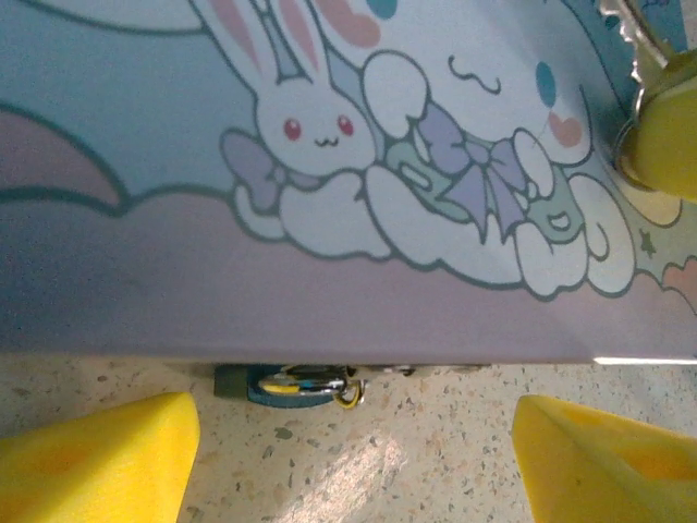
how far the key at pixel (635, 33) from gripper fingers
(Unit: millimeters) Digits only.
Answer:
87
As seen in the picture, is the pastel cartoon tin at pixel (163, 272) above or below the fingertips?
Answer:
above
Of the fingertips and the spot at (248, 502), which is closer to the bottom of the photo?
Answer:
the spot at (248, 502)
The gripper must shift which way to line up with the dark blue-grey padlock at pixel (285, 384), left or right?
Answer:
left
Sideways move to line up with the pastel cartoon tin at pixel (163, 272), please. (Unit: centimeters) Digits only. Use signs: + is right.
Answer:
-1.5
